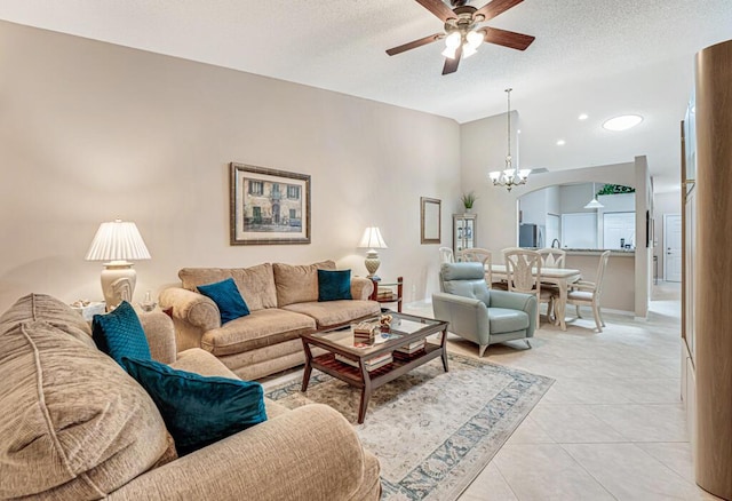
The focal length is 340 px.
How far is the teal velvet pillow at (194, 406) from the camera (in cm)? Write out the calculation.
Opposite edges: (122, 360), (266, 419)
Actual size ~ 41.4 cm
Size in pixels = sqrt((266 - 122)**2 + (419 - 360)**2) = 156 px
Distance = focal length * actual size / size in pixels = 340 * 41.4 / 156 = 90.2 cm
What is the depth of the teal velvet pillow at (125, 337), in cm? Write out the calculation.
Opposite edges: (122, 301), (147, 360)
Actual size ~ 28.2 cm
Size in pixels = sqrt((147 - 122)**2 + (360 - 301)**2) = 64 px
Distance = focal length * actual size / size in pixels = 340 * 28.2 / 64 = 149.8 cm
